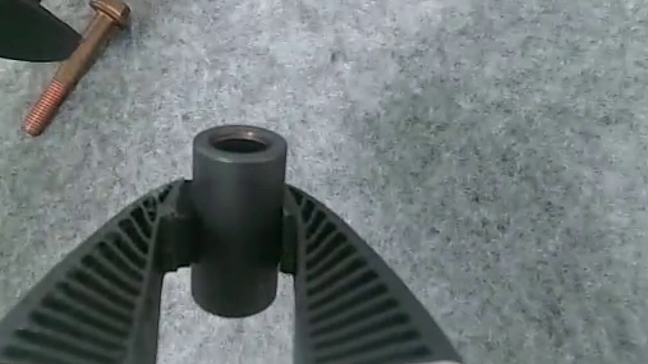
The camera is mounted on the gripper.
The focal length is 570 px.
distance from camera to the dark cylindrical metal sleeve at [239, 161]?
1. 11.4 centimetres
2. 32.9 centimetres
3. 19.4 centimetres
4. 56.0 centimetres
1.
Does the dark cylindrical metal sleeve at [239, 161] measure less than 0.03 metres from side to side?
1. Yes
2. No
1.
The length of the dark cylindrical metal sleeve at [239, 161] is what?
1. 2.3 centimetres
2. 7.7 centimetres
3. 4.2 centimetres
3.
